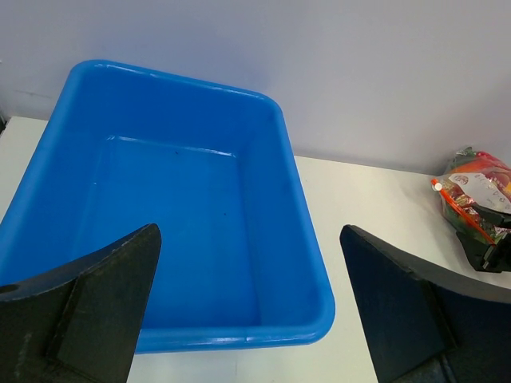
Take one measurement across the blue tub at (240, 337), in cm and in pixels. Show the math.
Physical span ≈ 31.1 cm
Edge pixels: (19, 185), (319, 249)
Apparent span = √((319 − 19)² + (249 − 185)²) = 307 px
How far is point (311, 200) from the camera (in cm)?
58.3
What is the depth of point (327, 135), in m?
0.64
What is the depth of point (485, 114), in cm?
64.8
